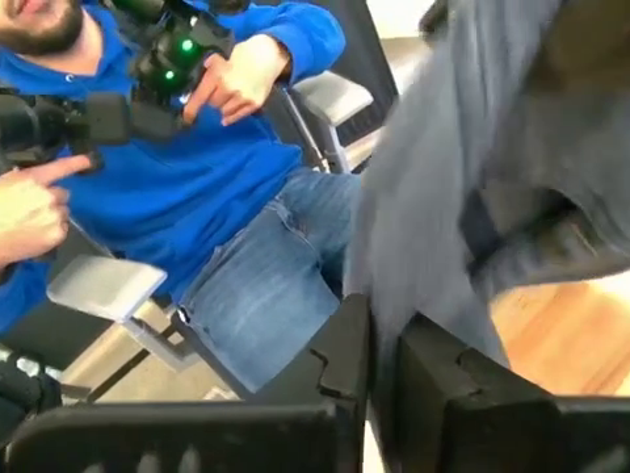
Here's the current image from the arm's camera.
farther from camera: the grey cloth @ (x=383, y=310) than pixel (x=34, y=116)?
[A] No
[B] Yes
[A]
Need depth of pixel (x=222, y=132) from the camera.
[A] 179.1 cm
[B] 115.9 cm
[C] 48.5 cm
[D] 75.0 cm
[D]
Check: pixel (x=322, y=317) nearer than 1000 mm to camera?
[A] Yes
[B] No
[A]
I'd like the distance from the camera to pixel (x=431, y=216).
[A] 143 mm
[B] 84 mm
[B]
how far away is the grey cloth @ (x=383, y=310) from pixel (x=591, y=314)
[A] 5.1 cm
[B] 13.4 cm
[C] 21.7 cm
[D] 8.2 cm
[C]
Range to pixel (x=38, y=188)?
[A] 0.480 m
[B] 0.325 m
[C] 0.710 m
[A]
